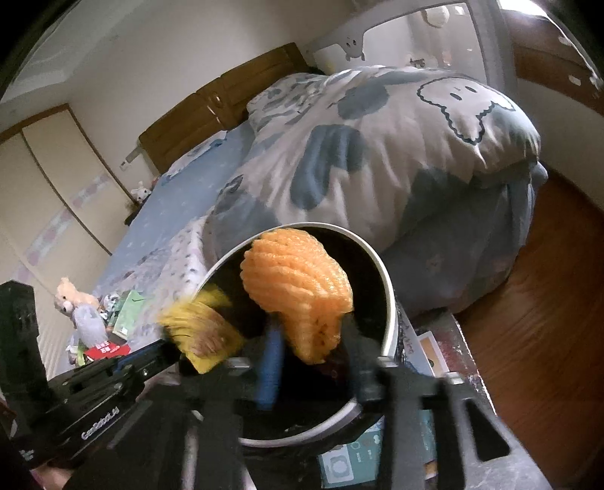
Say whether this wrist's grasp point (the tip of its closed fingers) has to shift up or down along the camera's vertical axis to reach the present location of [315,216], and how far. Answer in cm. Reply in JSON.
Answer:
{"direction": "up", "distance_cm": 8.6}

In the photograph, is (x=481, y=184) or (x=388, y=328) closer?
(x=388, y=328)

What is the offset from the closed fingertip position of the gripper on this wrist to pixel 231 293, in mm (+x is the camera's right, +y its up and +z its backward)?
(-85, -2, -118)

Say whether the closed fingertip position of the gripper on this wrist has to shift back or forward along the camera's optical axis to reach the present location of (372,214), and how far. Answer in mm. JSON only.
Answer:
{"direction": "forward", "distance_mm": 131}

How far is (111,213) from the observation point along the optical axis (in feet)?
5.717

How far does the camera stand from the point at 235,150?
1137mm

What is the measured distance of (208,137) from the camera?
1.863 metres

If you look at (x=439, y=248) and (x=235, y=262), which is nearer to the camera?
(x=235, y=262)

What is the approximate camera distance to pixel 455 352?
39.6cm

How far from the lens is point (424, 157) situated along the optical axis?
0.755ft

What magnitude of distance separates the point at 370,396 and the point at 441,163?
26.5cm

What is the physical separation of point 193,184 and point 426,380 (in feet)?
4.061

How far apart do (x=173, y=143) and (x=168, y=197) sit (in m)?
1.098

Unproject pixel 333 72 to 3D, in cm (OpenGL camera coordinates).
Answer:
(19.2, 136.0, -129.5)

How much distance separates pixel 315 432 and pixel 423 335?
35.5 cm

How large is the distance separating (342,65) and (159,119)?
5.703ft

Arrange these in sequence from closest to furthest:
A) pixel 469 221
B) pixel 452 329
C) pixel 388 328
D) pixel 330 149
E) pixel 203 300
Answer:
pixel 388 328
pixel 203 300
pixel 330 149
pixel 469 221
pixel 452 329

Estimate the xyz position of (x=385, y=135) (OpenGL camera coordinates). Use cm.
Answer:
(9.6, 15.2, -24.7)

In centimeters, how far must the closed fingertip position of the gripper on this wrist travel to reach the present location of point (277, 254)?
4.6

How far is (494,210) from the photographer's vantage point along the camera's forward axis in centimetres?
32.8

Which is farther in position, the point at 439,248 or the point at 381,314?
the point at 439,248

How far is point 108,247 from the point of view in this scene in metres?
1.604

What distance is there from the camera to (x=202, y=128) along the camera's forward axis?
1788mm

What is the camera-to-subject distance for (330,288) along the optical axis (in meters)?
0.128

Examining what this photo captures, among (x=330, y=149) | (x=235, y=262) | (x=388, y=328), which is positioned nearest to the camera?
(x=388, y=328)

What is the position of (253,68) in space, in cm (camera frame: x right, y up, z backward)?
(-48.3, 171.5, -152.7)

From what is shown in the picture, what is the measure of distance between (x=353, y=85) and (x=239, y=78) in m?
1.776
